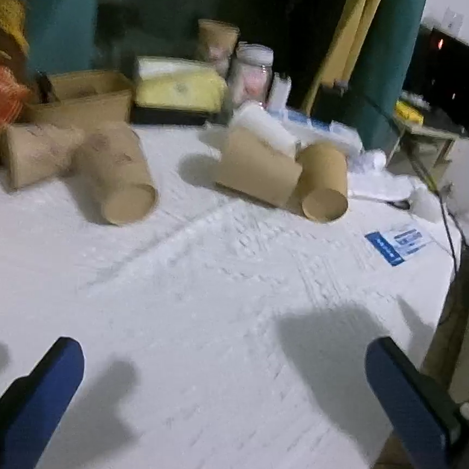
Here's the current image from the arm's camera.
**What width must the gripper clear to close on the paper cups at (123,182)?**
5.8 cm

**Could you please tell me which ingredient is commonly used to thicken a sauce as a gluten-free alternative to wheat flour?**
Cornstarch

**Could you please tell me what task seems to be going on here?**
A gripper seems to be getting ready to pick up or tidy items on a table.

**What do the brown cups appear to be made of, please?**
Paper or cardboard

**Say the depth of the table at (205,308).**
27.3 cm

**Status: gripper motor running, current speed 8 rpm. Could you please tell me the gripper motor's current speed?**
The gripper motor's current speed is 8 rpm.

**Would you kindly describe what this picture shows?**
Two dark gripper fingers reach over a white-covered table with brown cups lying on their sides, a blue and white packet, and assorted containers towards the back.

